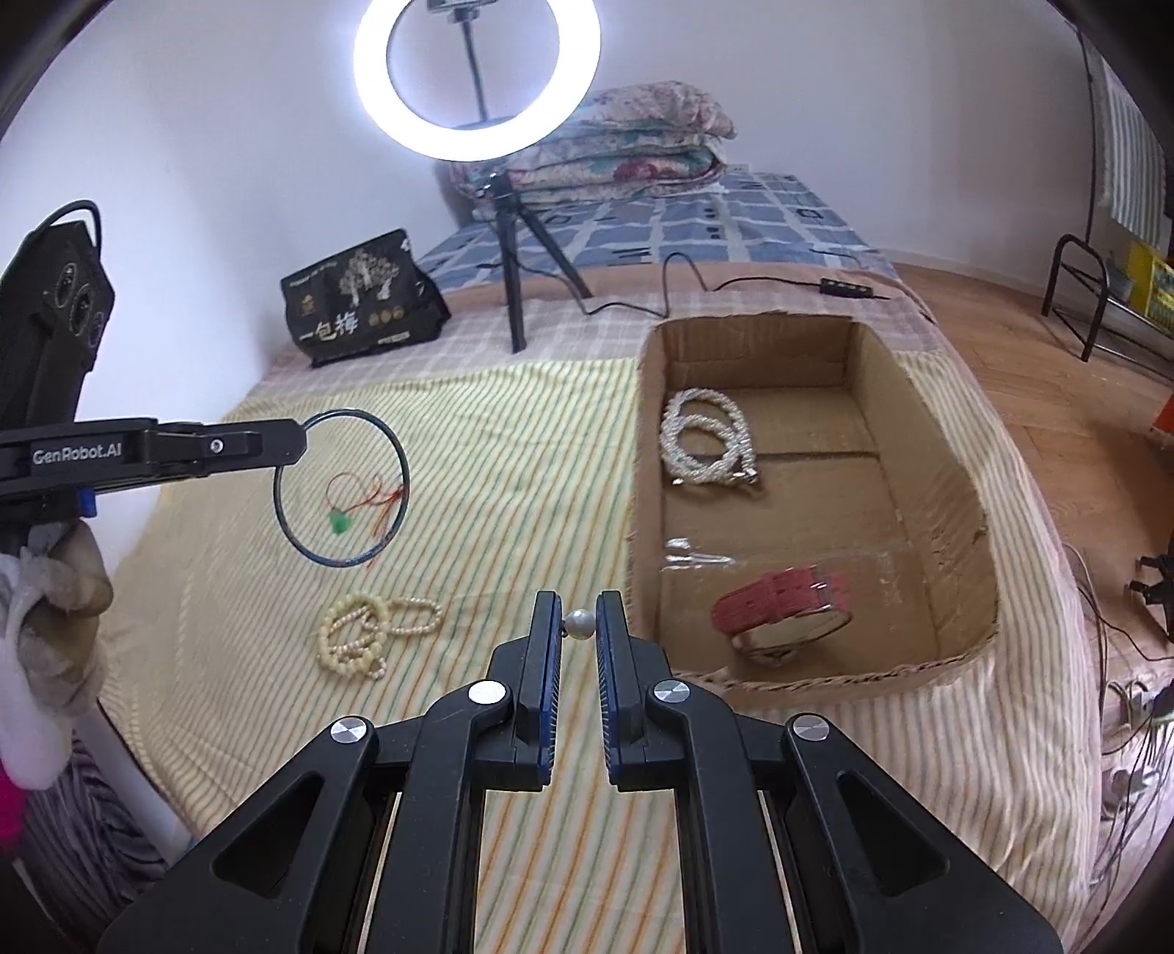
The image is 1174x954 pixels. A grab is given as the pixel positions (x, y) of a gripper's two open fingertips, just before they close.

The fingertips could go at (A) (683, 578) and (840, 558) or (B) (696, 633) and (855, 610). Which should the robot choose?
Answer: B

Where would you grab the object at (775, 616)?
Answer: [[772, 569], [789, 681]]

